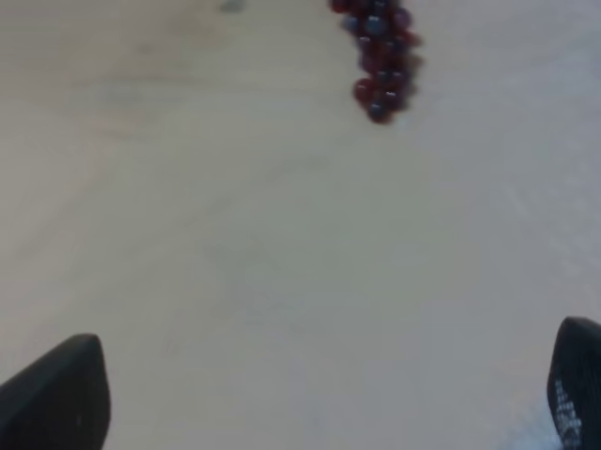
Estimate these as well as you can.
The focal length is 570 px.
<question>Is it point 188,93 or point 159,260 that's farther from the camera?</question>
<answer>Point 188,93 is more distant.</answer>
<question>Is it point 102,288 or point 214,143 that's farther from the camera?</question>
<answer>Point 214,143 is more distant.</answer>
